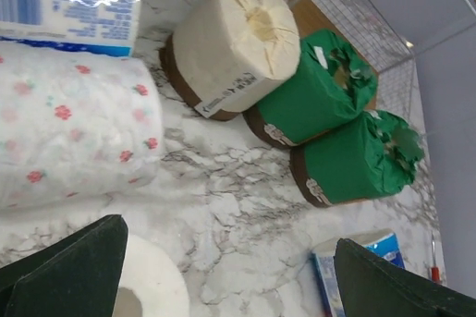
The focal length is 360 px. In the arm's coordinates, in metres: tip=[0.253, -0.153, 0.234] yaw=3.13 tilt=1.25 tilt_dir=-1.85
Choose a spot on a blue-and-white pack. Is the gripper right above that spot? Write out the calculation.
Blue-and-white pack: pixel (69, 13)
Where the gripper would land: (127, 268)
Offset right in the image ~ -0.053 m
Offset up in the image ~ 0.180 m
Image right, in the arm's axes = (cos(yaw), sin(yaw)) = (cos(3.13), sin(3.13)) = (-1.000, 0.012)
Image up, in the arm's axes = (-sin(yaw), cos(yaw)) = (-0.012, -1.000)
Move = offset right * image right + offset up * image up = -0.053 * (-1.000, 0.012) + 0.180 * (-0.012, -1.000) = (0.051, -0.181) m
Goal = tip + move = (0.253, -0.153) + (0.051, -0.181) = (0.304, -0.334) m
Distance to move = sqrt(0.051**2 + (-0.181)**2) = 0.188 m
Lined up (within 0.02 m)? 0.188 >= 0.02, so no
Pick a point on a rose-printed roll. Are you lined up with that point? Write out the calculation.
Rose-printed roll: pixel (66, 124)
Where the gripper would land: (127, 268)
Offset right in the image ~ -0.046 m
Offset up in the image ~ 0.089 m
Image right, in the arm's axes = (cos(yaw), sin(yaw)) = (cos(3.13), sin(3.13)) = (-1.000, 0.012)
Image up, in the arm's axes = (-sin(yaw), cos(yaw)) = (-0.012, -1.000)
Move = offset right * image right + offset up * image up = -0.046 * (-1.000, 0.012) + 0.089 * (-0.012, -1.000) = (0.045, -0.090) m
Goal = tip + move = (0.253, -0.153) + (0.045, -0.090) = (0.298, -0.243) m
Distance to move = sqrt(0.045**2 + (-0.090)**2) = 0.101 m
Lined up (within 0.02 m)? 0.101 >= 0.02, so no
